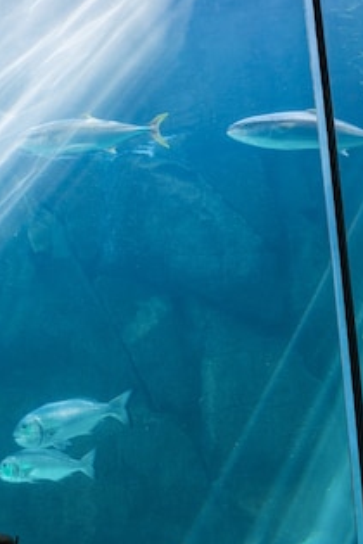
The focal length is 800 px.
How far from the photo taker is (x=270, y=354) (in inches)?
576

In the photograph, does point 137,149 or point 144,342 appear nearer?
point 144,342

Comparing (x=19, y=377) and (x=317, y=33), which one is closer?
(x=317, y=33)

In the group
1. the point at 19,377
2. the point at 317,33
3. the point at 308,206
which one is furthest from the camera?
the point at 308,206

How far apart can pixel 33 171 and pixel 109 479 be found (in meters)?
6.83

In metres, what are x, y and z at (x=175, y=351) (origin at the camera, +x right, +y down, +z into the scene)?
(-0.11, 1.45, 14.47)

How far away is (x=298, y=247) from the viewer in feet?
54.6

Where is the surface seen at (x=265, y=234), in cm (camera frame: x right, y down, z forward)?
(158, -71, 1538)

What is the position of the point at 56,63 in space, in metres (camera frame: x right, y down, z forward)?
(-2.76, -4.58, 17.81)

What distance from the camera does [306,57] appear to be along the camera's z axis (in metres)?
18.9

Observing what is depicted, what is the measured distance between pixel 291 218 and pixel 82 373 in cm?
529

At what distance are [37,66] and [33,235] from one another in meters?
4.44

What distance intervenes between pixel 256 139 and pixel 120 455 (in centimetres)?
1136

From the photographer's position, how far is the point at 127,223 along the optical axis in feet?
58.1

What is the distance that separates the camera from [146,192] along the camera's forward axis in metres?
17.8

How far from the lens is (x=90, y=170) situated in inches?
728

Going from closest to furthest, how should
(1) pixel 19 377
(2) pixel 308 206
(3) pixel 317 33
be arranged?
(3) pixel 317 33, (1) pixel 19 377, (2) pixel 308 206

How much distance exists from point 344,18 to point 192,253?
556 cm

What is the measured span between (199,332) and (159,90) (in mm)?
6423

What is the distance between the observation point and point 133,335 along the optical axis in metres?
15.5

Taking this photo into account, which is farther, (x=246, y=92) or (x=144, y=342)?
(x=246, y=92)

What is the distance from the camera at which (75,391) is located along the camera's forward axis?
14887mm

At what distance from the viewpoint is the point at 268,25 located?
61.5 ft
